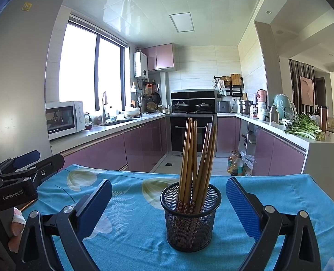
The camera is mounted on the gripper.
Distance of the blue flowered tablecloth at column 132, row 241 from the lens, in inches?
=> Roughly 7.7 inches from the viewpoint.
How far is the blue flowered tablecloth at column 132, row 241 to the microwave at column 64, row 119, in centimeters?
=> It's about 95.6 centimeters.
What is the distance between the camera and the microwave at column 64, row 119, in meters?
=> Around 0.802 meters.
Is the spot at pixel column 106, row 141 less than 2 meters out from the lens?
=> yes
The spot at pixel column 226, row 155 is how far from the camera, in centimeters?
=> That's 236.9 centimeters.
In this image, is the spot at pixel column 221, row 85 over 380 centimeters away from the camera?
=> no
